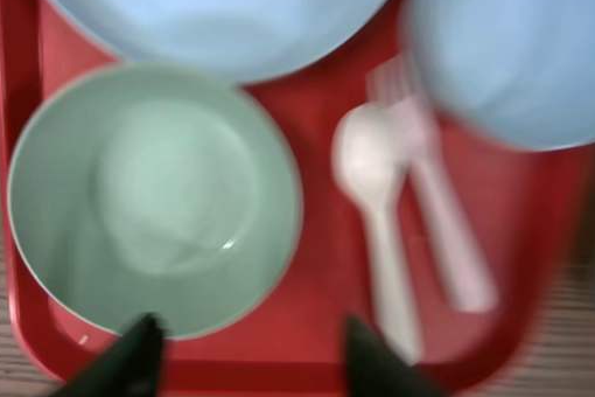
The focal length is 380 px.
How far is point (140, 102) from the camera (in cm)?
18.9
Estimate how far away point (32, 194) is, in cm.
16.8
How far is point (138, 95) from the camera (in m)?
0.181
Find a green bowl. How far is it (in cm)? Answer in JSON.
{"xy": [153, 187], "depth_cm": 19.6}
